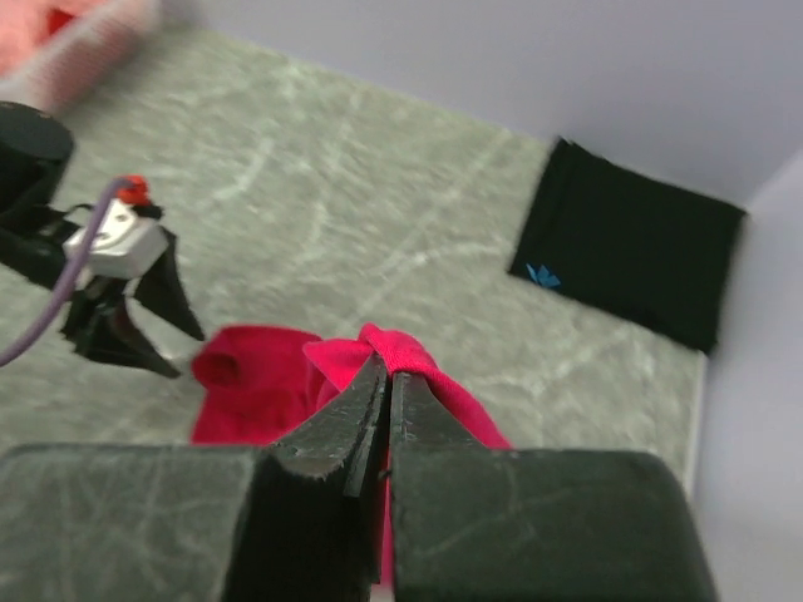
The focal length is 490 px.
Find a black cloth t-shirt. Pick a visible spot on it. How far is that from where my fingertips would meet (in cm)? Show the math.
Where the fingertips would meet: pixel (393, 359), depth ≈ 14.9 cm
Black cloth t-shirt: pixel (620, 241), depth ≈ 65.1 cm
Forward = object depth - fingertip depth = 65.1 - 14.9 = 50.2 cm
Right of the fingertips ≈ 28.3 cm
Down from the fingertips ≈ -9.4 cm
Straight-line distance = sqrt(forward^2 + right^2 + down^2) = sqrt(50.2^2 + 28.3^2 + (-9.4)^2) = 58.4 cm
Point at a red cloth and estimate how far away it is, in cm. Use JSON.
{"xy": [269, 376], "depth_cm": 54.6}
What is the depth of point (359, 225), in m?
0.654
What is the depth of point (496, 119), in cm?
75.3
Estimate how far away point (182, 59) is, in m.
0.773
